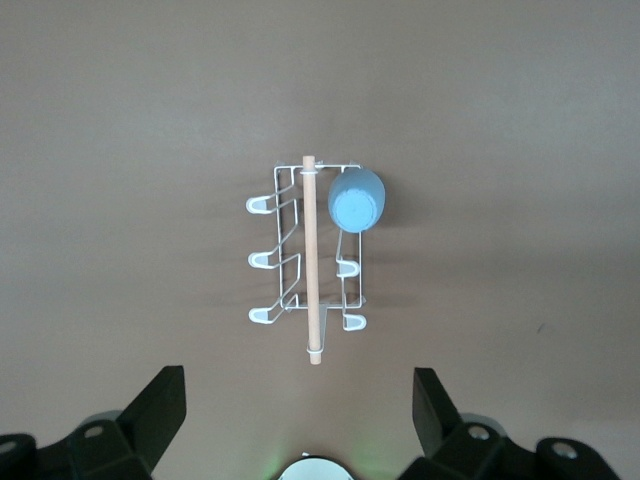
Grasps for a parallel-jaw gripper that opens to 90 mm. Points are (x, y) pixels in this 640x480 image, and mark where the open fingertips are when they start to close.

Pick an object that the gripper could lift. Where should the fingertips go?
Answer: [[299, 260], [327, 259]]

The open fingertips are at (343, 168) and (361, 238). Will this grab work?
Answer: Yes

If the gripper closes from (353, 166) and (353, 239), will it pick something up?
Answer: Yes

